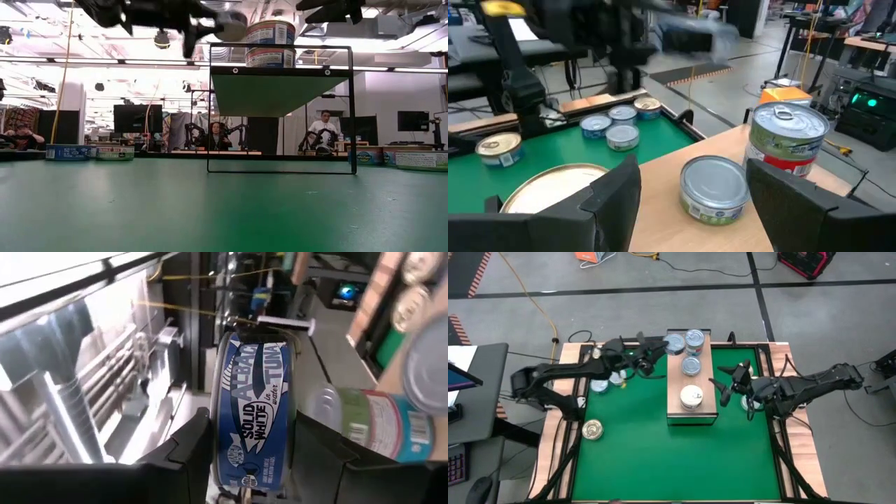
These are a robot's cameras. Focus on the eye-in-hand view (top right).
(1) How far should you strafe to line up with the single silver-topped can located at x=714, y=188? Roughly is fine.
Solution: right 3 centimetres
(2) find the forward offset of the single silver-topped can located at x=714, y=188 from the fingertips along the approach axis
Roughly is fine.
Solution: roughly 12 centimetres
